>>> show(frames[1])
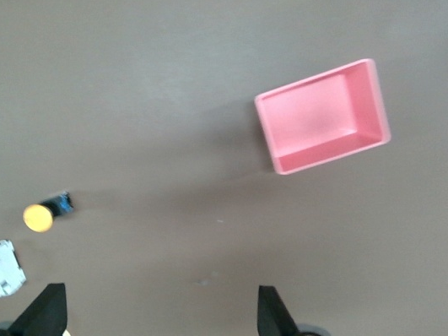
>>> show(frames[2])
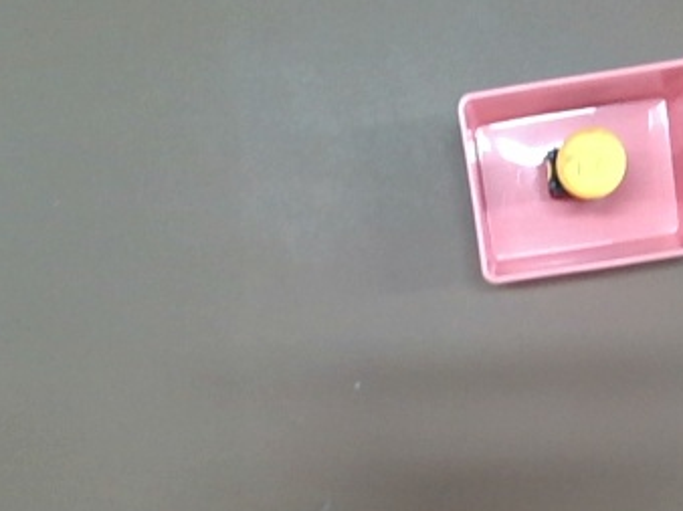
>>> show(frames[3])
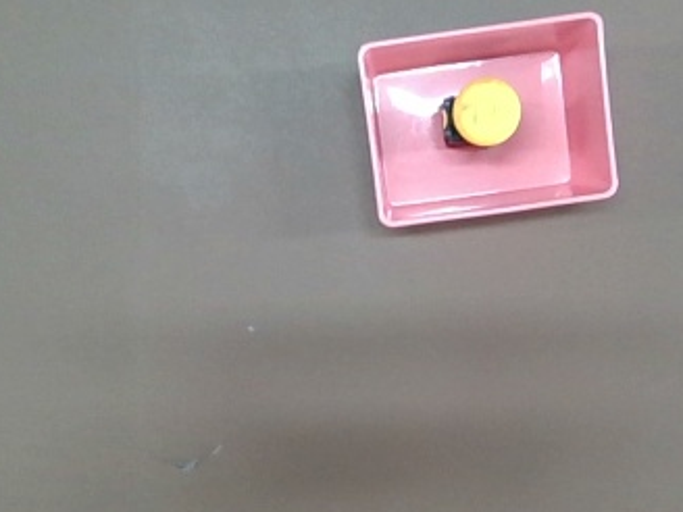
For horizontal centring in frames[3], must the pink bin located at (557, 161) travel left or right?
Left
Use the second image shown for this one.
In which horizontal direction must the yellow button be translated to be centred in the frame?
Left
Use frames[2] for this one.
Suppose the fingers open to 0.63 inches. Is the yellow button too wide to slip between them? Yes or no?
Yes
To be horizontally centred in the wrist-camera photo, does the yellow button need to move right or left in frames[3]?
Left
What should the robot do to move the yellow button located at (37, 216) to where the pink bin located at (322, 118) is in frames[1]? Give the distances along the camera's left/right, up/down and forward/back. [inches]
Right by 15.9 inches, up by 5.5 inches, forward by 1.0 inches
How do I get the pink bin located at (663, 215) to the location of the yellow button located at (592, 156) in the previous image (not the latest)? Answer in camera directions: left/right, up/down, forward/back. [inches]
Left by 2.4 inches, up by 0.6 inches, back by 3.3 inches
